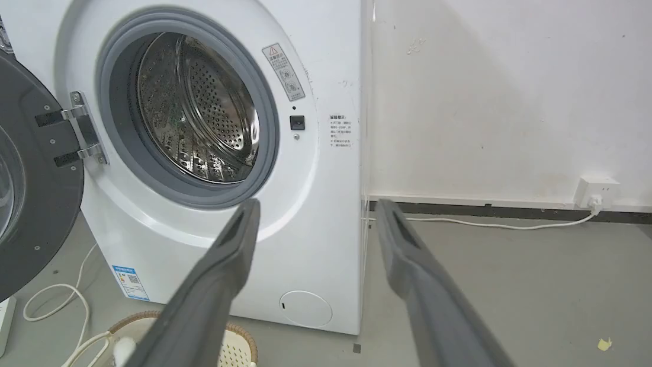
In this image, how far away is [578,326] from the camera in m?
0.623

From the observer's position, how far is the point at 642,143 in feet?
2.719

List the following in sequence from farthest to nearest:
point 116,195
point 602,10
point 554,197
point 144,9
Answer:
point 554,197 → point 602,10 → point 116,195 → point 144,9

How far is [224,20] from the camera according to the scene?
42.0 cm

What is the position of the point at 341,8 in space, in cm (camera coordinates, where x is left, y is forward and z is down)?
(-1.9, 37.1, -20.8)

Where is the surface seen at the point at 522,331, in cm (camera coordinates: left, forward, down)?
(-43.5, 62.2, 32.4)

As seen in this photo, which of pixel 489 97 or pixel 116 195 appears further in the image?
pixel 489 97

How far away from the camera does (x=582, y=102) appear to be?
819mm

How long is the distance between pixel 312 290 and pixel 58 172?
19.97 inches

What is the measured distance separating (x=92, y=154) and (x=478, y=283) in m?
0.924

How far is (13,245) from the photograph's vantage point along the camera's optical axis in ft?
1.468

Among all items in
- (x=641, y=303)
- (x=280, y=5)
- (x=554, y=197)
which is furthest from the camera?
(x=554, y=197)

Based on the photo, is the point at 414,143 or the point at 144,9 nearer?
the point at 144,9

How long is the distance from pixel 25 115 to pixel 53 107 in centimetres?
4.4

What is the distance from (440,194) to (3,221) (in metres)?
1.067

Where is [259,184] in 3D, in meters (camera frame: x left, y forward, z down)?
(0.116, 0.512, 0.001)

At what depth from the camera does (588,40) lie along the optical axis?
762mm

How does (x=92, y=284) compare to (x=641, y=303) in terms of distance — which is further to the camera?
(x=92, y=284)

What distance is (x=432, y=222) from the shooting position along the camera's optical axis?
1.009 m

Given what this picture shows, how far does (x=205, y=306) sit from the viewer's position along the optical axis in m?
0.074

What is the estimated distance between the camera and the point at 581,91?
81.0 cm

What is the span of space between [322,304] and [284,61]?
44.8cm

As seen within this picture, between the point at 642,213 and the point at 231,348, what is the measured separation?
1.248m
